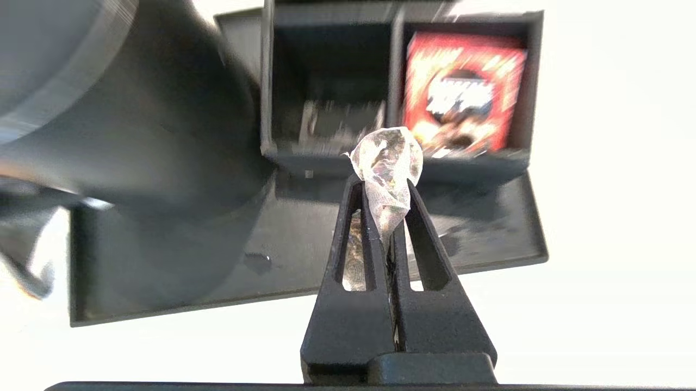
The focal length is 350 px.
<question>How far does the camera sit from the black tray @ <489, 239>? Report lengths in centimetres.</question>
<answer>26.3 cm</answer>
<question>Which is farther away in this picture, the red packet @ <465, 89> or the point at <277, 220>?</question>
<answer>The point at <277, 220></answer>
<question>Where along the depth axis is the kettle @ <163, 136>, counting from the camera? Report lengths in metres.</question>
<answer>0.172 m</answer>
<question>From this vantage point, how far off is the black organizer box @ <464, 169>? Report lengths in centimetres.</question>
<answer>22.3 cm</answer>
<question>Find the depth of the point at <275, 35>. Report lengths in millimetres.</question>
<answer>214 mm</answer>
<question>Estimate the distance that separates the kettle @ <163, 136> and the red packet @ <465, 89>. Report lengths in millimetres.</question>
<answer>173 mm</answer>
